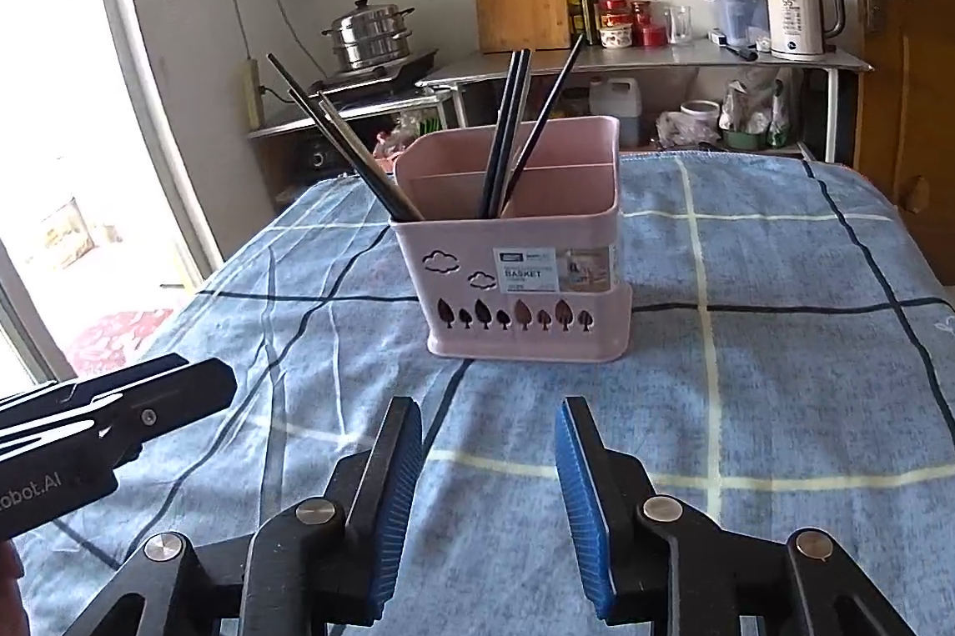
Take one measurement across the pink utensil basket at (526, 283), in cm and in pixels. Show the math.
Real size ≈ 14.0 cm
Edges: (403, 253), (619, 237)
Size in the image = √((619 - 403)² + (253 - 237)²) = 217 px
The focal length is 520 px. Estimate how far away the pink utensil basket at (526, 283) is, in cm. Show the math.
Distance from the camera = focal length × real size / size in the image = 520 × 14.0 / 217 = 33.5 cm
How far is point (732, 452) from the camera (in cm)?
25.0
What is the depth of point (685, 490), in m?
0.239
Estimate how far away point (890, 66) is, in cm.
95.6
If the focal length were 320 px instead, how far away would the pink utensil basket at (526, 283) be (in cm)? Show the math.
Distance from the camera = focal length × real size / size in the image = 320 × 14.0 / 217 = 20.6 cm
